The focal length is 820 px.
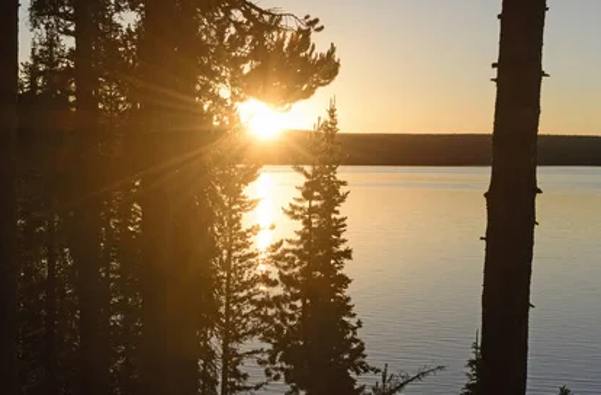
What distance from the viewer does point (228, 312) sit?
32814 mm

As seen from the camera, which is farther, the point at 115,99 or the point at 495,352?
the point at 115,99

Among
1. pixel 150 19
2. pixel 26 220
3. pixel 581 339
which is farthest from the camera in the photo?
pixel 581 339

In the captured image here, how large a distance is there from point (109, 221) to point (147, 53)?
18059 millimetres

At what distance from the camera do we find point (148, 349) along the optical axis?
1127 cm

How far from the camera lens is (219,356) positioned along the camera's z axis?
34.0 meters

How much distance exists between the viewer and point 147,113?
1061 centimetres

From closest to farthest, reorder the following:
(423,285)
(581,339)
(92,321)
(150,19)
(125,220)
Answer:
(150,19)
(92,321)
(125,220)
(581,339)
(423,285)

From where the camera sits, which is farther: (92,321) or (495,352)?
(92,321)

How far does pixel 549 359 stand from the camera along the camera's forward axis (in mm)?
50011

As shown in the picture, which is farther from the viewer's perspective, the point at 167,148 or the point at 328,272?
the point at 328,272

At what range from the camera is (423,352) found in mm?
49715

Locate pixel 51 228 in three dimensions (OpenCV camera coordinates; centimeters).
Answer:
(-915, 115, 2958)

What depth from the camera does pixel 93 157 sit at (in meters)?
16.8

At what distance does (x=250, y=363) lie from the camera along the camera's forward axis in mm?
48774

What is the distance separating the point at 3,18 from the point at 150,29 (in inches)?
87.3

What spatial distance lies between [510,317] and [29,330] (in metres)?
26.9

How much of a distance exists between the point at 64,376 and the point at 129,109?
11.3m

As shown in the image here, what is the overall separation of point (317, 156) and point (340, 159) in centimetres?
91

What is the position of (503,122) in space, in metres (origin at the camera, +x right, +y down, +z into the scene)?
(1.77, -0.66, 7.31)

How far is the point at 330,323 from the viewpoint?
25884 mm

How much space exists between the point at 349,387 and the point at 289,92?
42.3ft

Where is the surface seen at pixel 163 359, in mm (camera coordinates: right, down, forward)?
(-1845, 2178, 10924)
